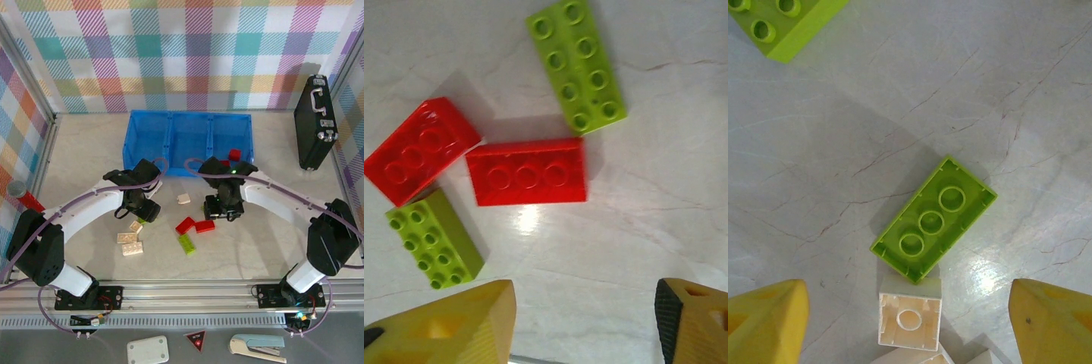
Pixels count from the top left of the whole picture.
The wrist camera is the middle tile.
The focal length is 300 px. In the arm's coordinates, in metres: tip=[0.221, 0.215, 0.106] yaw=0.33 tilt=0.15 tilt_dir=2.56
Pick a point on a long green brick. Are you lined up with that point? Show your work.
Long green brick: pixel (576, 64)
Going straight down, the gripper lands at: (599, 188)
Error right in the picture ≈ -0.011 m
Error up in the picture ≈ 0.069 m
Picture right, in the arm's axes = (cos(yaw), sin(yaw)) = (cos(0.33), sin(0.33)) = (0.946, 0.324)
Picture up, in the arm's axes = (-sin(yaw), cos(yaw)) = (-0.324, 0.946)
Move = error right * picture right + error up * picture up = -0.011 * (0.946, 0.324) + 0.069 * (-0.324, 0.946) = (-0.033, 0.062) m
New position = tip + move = (0.221, 0.215) + (-0.033, 0.062) = (0.188, 0.277) m
Length of the move = sqrt((-0.033)^2 + 0.062^2) = 0.070 m
Lined up (within 0.02 m)? 0.070 >= 0.02, so no
